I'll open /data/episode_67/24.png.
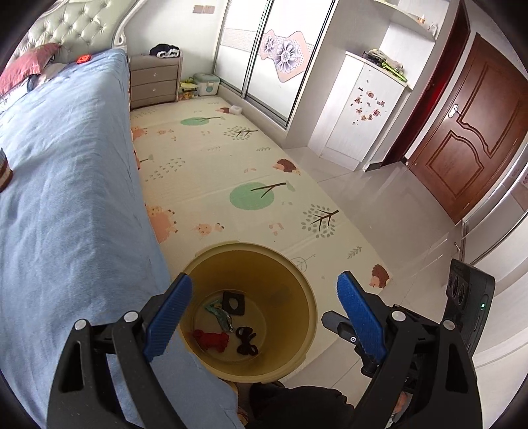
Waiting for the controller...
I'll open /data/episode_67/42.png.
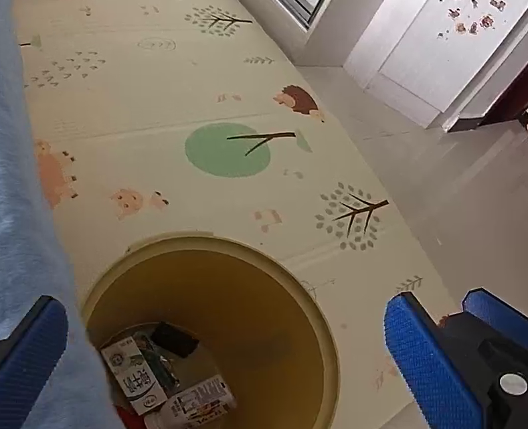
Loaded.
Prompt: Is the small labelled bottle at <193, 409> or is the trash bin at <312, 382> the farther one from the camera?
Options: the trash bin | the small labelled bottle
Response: the small labelled bottle

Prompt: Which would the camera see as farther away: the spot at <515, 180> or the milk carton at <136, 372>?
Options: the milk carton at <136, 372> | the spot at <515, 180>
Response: the spot at <515, 180>

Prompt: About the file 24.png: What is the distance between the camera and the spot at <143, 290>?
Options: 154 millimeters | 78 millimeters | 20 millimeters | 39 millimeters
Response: 154 millimeters

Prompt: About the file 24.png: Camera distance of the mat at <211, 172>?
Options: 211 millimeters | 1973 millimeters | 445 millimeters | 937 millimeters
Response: 937 millimeters

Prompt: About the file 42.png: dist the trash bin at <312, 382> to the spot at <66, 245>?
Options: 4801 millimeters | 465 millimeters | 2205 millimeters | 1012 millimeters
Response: 465 millimeters

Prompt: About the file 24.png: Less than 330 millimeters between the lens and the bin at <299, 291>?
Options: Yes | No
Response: No

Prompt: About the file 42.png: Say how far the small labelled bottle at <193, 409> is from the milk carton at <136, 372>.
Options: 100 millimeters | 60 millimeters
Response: 100 millimeters

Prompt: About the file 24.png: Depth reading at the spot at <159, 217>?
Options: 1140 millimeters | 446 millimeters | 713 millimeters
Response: 713 millimeters

